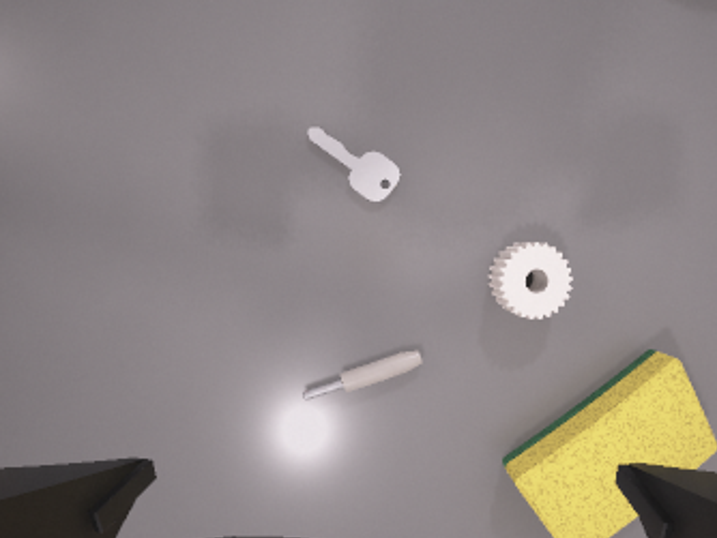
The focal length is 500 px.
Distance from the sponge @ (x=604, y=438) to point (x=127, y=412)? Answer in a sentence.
The sponge @ (x=604, y=438) lies at a distance from point (x=127, y=412) of about 0.213 meters.
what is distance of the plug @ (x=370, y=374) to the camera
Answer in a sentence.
The camera's distance to the plug @ (x=370, y=374) comes out to 0.200 meters.
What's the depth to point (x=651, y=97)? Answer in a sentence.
Point (x=651, y=97) lies at roughly 0.200 meters from the camera.
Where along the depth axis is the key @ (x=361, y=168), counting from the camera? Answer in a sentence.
The distance from the camera to the key @ (x=361, y=168) is 0.202 meters.
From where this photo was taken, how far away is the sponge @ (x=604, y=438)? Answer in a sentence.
The z-distance from the camera to the sponge @ (x=604, y=438) is 0.181 meters.
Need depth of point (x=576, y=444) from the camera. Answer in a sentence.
Along the camera's viewing axis, point (x=576, y=444) is 0.182 meters out.
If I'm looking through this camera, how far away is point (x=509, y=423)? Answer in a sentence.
In this image, the depth of point (x=509, y=423) is roughly 0.208 meters.
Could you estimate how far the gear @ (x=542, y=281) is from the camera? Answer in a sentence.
The camera's distance to the gear @ (x=542, y=281) comes out to 0.194 meters.
